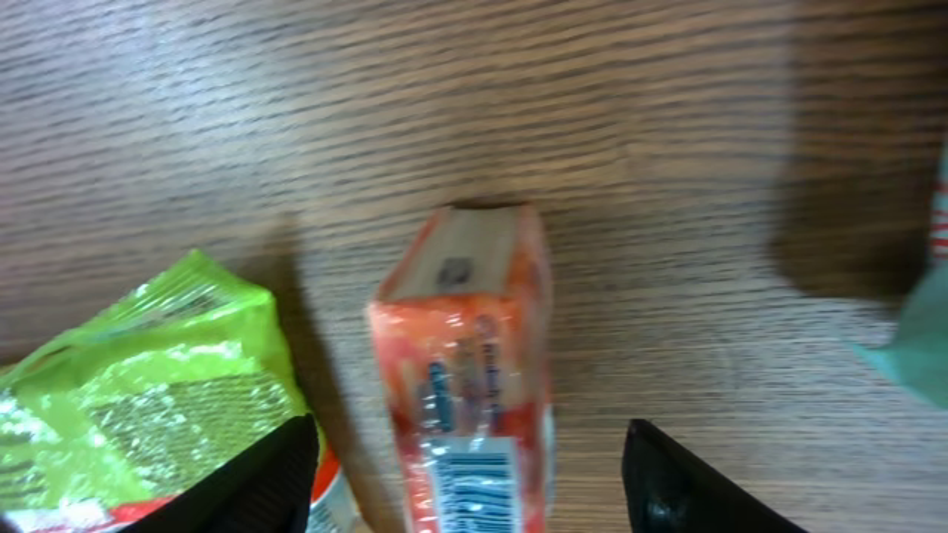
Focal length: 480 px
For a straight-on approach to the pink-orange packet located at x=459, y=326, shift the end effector 1 millimeter left and 32 millimeters up.
